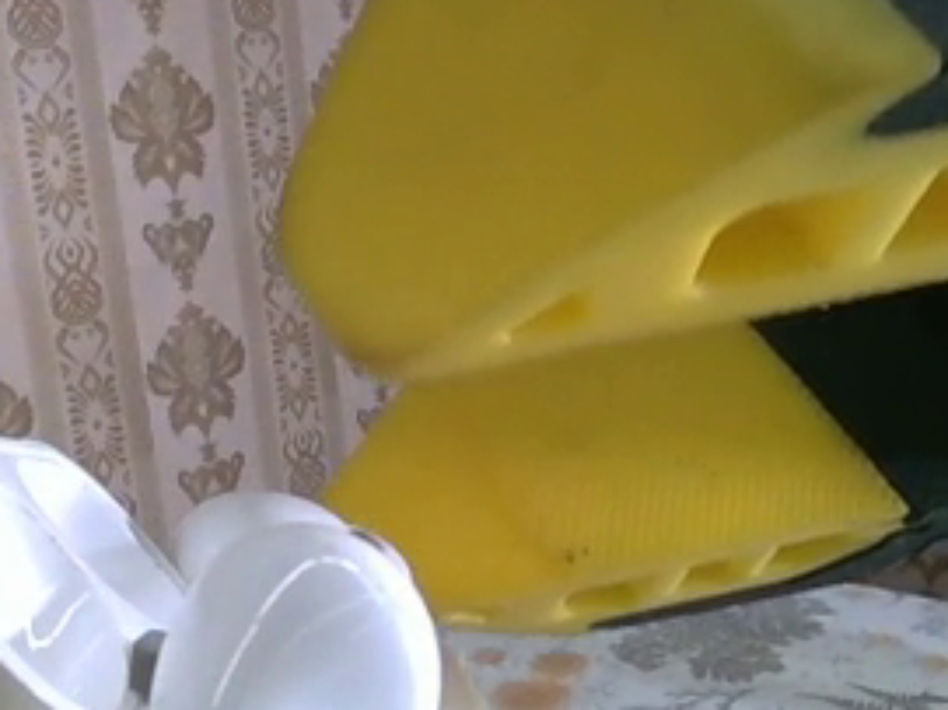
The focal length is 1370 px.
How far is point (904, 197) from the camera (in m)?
0.08
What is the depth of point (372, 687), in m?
0.07
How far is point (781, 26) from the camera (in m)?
0.07
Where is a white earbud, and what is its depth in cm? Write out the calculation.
Pixel: (299, 669)
Opposite edges: (162, 650), (439, 650)
Apparent size = 439 − 162 = 277 px
Actual size ≈ 1.4 cm
Depth = focal length × actual size / apparent size = 1370 × 1.4 / 277 = 6.9 cm
